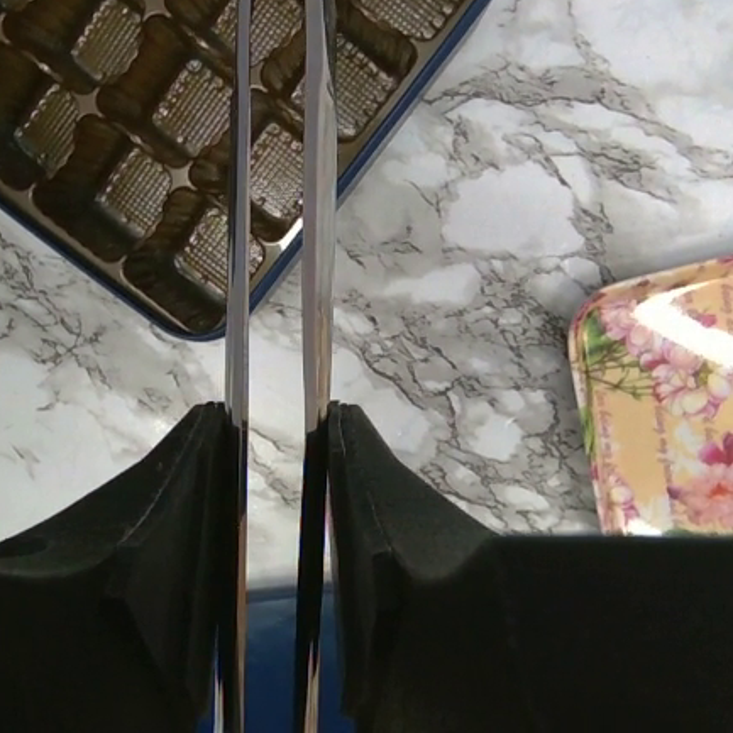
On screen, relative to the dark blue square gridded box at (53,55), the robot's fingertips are lower.
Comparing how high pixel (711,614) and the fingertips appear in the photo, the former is lower.
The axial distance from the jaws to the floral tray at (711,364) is 8.8 centimeters.
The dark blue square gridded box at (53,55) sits 19.4 centimeters from the gripper's fingertips.
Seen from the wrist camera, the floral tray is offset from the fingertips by 17.8 centimeters to the right.
